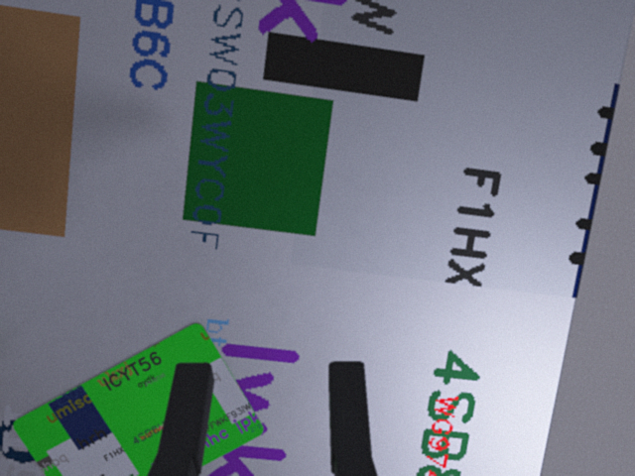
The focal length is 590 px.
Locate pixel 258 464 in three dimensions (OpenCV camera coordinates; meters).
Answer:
(-0.024, 0.094, 0.242)

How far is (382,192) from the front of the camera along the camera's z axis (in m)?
0.228

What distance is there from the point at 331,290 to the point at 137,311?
77 millimetres

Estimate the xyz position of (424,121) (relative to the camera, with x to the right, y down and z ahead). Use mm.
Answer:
(41, -45, 225)

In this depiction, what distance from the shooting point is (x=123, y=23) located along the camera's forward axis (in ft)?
0.700

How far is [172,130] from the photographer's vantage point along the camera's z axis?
0.722ft

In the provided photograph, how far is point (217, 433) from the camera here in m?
0.238

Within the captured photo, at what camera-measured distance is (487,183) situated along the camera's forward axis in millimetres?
230

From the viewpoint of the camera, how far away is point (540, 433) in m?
0.248

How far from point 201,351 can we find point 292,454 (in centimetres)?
5.8

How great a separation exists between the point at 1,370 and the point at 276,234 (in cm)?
12.1

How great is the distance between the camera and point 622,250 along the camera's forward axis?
104.9cm

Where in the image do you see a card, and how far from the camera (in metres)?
(133, 413), 0.235 metres

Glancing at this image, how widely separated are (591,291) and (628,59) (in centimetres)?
40.5

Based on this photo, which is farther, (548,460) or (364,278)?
(548,460)

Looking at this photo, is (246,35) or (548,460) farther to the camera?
(548,460)

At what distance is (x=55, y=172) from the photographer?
0.220 m
